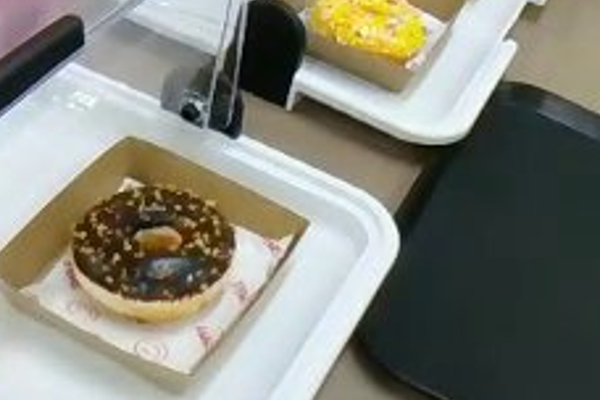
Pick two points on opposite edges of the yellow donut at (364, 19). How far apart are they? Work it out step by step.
Physical span ≈ 9.1 cm
Opposite edges: (316, 3), (425, 34)
Span in pixels = √((425 − 316)² + (34 − 3)²) = 113 px
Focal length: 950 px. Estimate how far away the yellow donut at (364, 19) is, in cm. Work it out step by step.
Distance = focal length × physical span / span in pixels = 950 × 9.1 / 113 = 76.5 cm
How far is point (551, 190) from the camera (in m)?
0.69
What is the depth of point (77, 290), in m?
0.53
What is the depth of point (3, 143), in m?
0.61
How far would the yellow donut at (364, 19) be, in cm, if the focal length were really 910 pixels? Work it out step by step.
Distance = focal length × physical span / span in pixels = 910 × 9.1 / 113 = 73.3 cm
